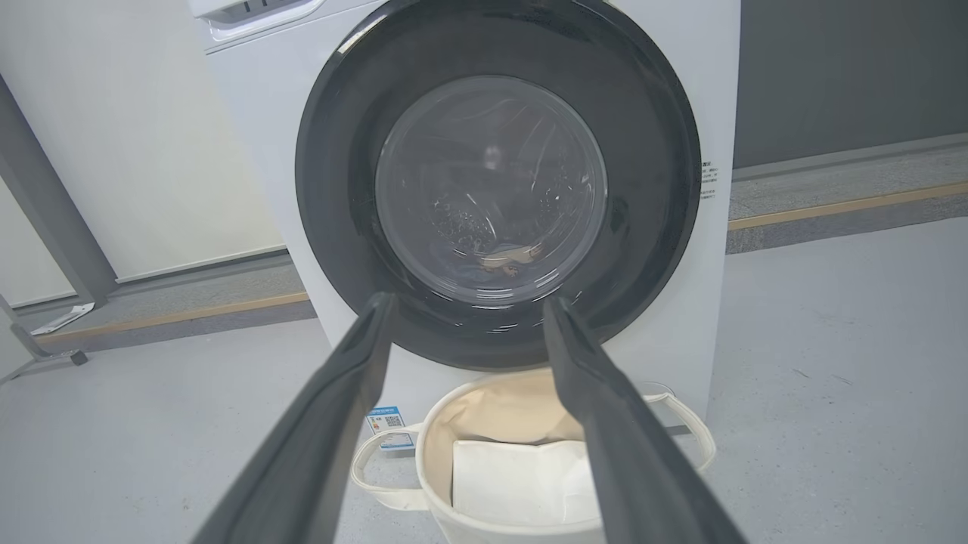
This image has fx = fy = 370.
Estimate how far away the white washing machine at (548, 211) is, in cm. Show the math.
Physical span ≈ 59.2 cm
Opposite edges: (273, 211), (727, 211)
Span in pixels = 727 - 273 = 454 px
Depth = focal length · physical span / span in pixels = 370 · 59.2 / 454 = 48.2 cm
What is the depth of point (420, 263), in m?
0.552
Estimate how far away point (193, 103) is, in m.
1.305
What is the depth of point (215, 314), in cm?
138.0
